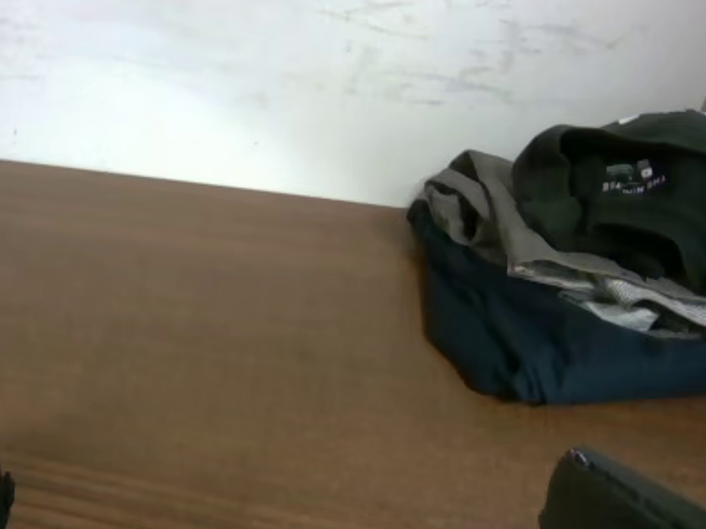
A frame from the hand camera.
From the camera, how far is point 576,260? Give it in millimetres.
approx. 404 millimetres
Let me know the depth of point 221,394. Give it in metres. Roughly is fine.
approx. 0.35 metres
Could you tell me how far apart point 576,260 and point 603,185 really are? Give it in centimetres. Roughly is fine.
approx. 6 centimetres
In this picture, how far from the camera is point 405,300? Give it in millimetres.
approx. 470 millimetres
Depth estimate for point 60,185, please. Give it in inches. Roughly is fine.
approx. 22 inches
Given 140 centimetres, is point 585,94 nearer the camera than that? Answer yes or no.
yes
